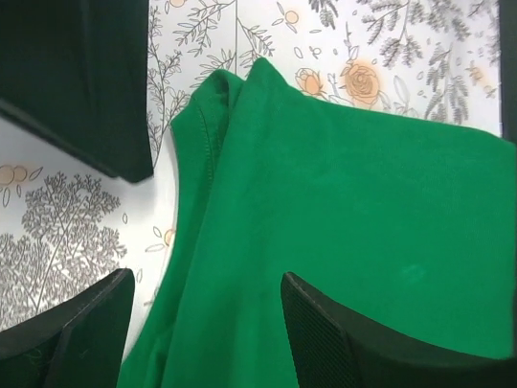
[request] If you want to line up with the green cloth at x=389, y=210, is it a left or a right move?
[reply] right
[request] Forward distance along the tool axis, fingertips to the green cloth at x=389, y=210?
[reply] around 6.5 cm
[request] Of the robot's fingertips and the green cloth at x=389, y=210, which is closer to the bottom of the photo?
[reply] the robot's fingertips
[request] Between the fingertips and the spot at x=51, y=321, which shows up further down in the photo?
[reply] the spot at x=51, y=321
